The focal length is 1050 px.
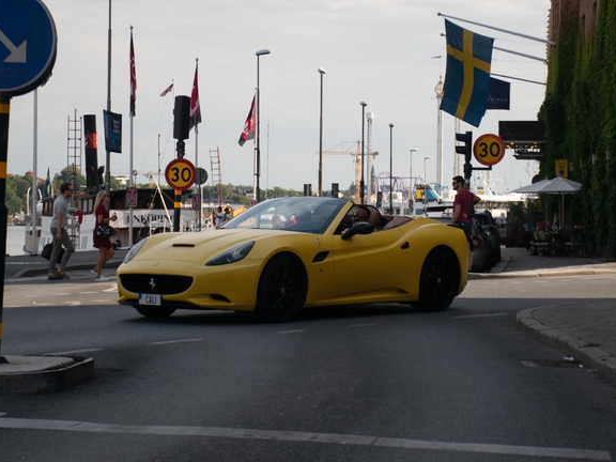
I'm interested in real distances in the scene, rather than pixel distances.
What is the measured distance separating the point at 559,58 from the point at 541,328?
105 ft

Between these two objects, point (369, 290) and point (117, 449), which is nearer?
point (117, 449)

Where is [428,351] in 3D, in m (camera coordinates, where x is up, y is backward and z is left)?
(-1.03, -9.07, -1.03)

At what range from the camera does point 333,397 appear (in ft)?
21.6

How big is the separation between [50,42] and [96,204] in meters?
14.4

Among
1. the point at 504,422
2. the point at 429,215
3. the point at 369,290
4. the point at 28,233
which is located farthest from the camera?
the point at 28,233

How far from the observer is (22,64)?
6.83 metres

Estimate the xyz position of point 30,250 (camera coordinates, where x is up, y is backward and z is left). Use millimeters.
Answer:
(-1054, -56021, 14779)

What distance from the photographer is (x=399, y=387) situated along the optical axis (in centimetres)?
701

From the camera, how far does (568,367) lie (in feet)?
27.5

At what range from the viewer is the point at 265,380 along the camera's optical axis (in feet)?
23.7

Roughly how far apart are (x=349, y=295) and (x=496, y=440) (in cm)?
667

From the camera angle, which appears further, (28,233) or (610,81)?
(28,233)

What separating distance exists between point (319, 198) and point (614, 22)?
2117 centimetres

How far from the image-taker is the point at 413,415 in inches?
236

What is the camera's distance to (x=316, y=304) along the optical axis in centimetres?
1161

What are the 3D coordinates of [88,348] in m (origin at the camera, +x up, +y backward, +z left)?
(-0.99, -8.86, 1.85)

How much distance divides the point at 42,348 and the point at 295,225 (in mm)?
3919

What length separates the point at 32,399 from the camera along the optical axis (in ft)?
20.6

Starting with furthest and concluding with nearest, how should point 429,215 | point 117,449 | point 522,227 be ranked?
1. point 522,227
2. point 429,215
3. point 117,449

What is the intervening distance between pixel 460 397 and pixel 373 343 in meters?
2.92

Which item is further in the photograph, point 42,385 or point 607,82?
point 607,82

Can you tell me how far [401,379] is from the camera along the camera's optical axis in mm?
7395
